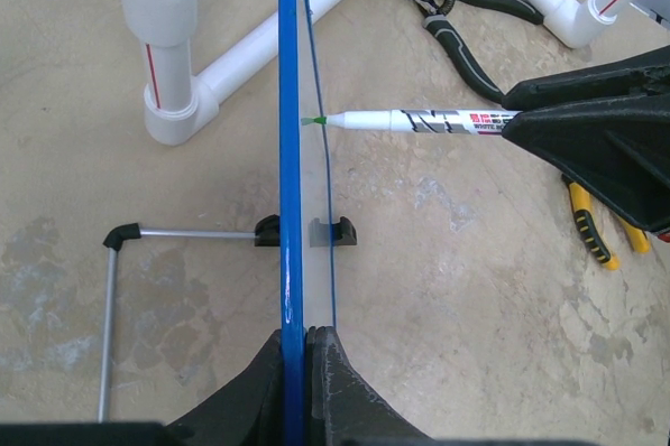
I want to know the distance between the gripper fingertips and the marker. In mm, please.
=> Approximately 101 mm
